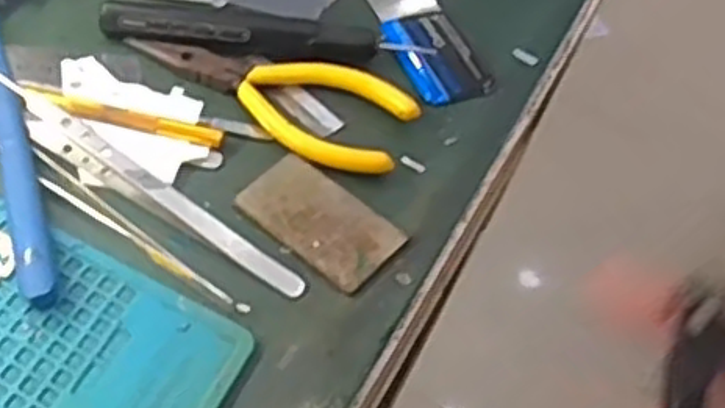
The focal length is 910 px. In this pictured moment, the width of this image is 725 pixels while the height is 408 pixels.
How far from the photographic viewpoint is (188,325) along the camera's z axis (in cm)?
32.0

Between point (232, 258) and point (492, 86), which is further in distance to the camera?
point (492, 86)

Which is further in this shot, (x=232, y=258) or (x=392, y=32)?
(x=392, y=32)

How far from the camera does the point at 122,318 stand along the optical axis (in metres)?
0.318

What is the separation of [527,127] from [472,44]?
0.050 meters

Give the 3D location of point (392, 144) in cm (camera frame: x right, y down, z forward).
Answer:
(1.1, -2.5, 39.5)

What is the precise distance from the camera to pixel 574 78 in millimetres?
1564

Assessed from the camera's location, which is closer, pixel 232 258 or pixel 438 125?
pixel 232 258

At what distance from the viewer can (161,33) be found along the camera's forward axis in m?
0.396

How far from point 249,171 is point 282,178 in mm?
14

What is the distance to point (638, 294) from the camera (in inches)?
58.49

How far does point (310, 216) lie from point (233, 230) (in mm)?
31

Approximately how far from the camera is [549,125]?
5.033ft

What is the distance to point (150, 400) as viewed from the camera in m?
0.301

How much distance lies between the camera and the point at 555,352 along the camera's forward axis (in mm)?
1453

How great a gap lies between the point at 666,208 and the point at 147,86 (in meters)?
1.289

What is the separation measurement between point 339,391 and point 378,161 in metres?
0.100

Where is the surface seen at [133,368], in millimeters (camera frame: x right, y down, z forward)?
(-79, 57, 307)

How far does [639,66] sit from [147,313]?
1439 millimetres

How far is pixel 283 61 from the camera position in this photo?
1.347ft

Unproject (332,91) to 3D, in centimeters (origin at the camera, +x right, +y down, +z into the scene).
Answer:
(-1.4, -4.9, 40.2)
